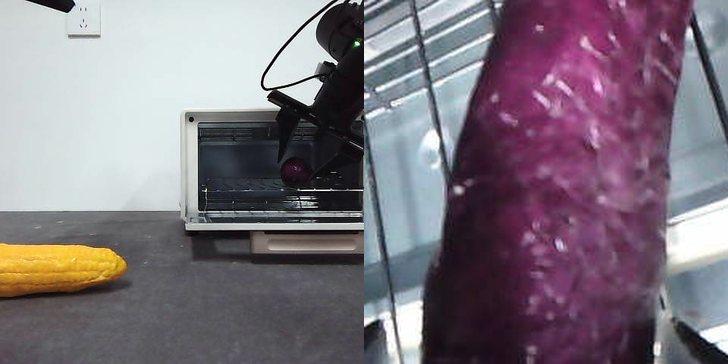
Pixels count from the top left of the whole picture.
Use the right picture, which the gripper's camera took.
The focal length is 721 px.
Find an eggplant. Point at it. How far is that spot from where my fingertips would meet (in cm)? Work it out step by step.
Where the fingertips would meet: pixel (529, 337), depth ~ 13.4 cm
Eggplant: pixel (558, 218), depth ~ 10.5 cm
Ahead = object depth - fingertip depth = 10.5 - 13.4 = -2.9 cm
Right of the fingertips ~ 0.4 cm
Down from the fingertips ~ -2.3 cm
Distance = sqrt(ahead**2 + right**2 + down**2) = sqrt((-2.9)**2 + 0.4**2 + (-2.3)**2) = 3.7 cm
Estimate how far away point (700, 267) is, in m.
0.197
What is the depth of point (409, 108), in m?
0.267
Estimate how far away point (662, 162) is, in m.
0.116
